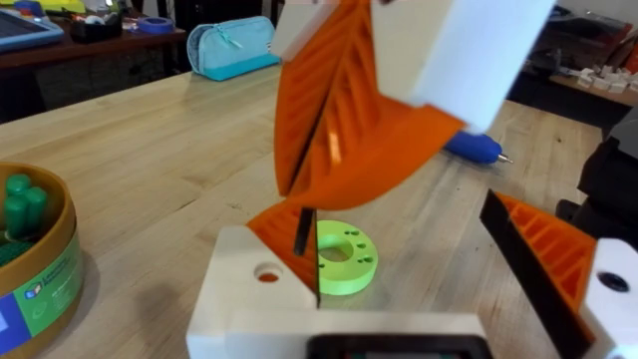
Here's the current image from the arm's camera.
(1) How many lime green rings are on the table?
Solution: One ring.
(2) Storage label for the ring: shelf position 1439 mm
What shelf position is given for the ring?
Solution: The given shelf position is 1439 mm.
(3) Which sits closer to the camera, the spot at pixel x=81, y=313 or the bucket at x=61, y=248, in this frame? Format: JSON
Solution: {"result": "bucket at x=61, y=248"}
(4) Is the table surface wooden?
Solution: Yes, it looks wooden.
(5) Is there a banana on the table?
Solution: No, there is no banana on the table.
